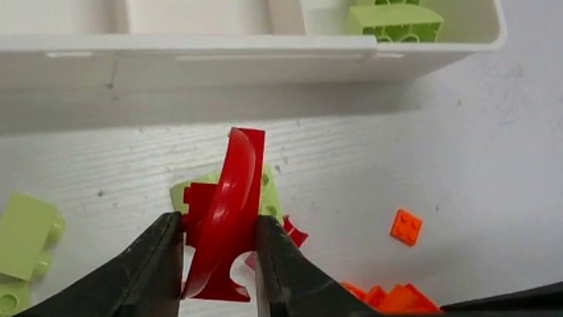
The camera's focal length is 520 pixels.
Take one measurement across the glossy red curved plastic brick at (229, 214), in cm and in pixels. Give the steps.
Real span ≈ 2.1 cm
Edge pixels: (187, 211), (258, 217)
Apparent span = √((258 - 187)² + (217 - 211)²) = 71 px
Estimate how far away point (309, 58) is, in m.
0.244
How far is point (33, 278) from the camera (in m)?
0.230
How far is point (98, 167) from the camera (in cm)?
24.9
